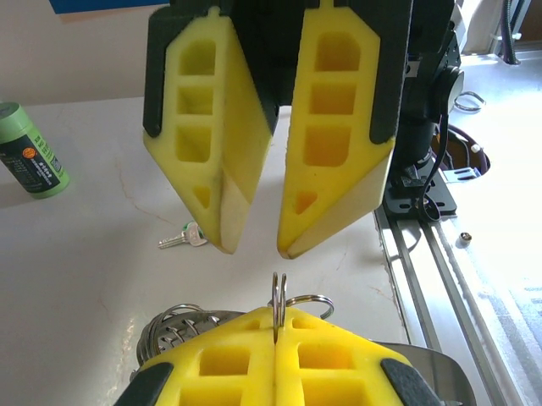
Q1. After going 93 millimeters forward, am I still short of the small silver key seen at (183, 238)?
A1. Yes

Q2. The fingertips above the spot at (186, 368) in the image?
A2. Yes

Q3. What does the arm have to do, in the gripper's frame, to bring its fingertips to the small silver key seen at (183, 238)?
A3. Left by 93 millimeters, down by 109 millimeters, forward by 221 millimeters

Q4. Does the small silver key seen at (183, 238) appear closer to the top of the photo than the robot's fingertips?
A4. Yes

